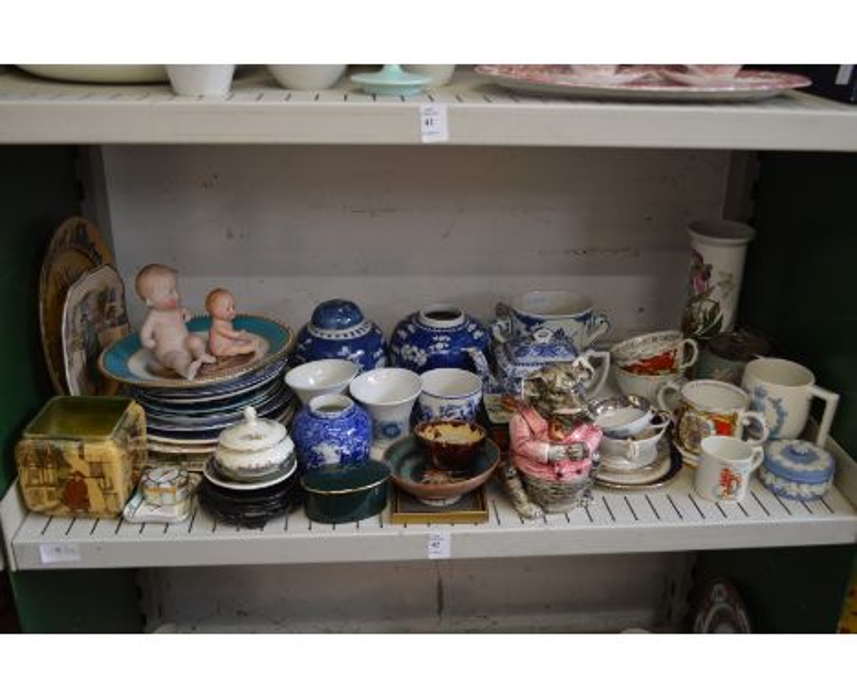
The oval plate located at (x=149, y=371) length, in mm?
Roughly 243 millimeters.
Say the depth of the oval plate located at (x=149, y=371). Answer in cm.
That's 157.3 centimeters.
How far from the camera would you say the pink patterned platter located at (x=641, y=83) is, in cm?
That's 139.2 centimeters.
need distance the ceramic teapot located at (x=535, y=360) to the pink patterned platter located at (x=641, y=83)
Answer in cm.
roughly 37.8 centimeters
